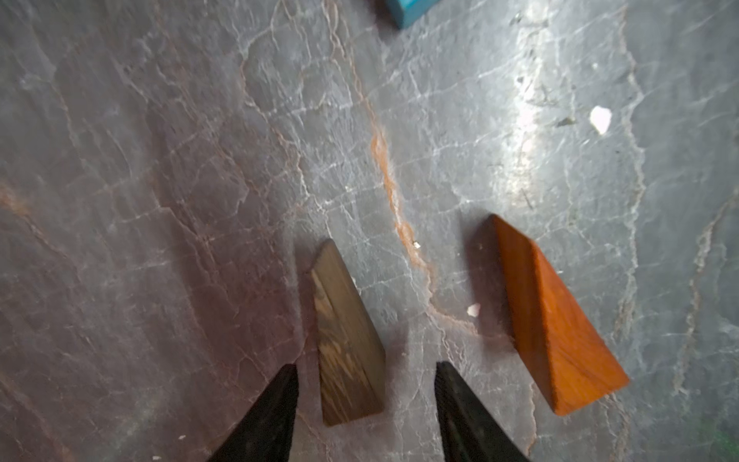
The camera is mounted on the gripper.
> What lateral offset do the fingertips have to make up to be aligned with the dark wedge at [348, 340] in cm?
left: 0.6cm
